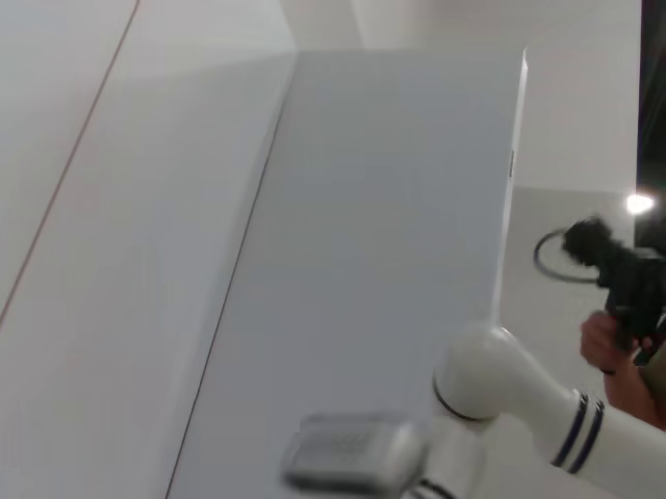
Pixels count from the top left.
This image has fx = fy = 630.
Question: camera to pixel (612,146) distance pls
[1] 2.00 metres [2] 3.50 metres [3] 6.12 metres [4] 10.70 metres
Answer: [1]

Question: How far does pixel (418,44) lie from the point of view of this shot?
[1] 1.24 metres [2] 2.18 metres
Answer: [2]

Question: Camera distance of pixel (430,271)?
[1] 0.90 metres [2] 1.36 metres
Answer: [1]

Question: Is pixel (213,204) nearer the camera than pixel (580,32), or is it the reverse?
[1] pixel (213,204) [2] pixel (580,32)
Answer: [1]

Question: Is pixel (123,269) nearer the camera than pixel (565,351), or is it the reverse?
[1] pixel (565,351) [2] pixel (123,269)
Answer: [2]

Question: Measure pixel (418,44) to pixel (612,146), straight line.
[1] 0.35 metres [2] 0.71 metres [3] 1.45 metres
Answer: [2]

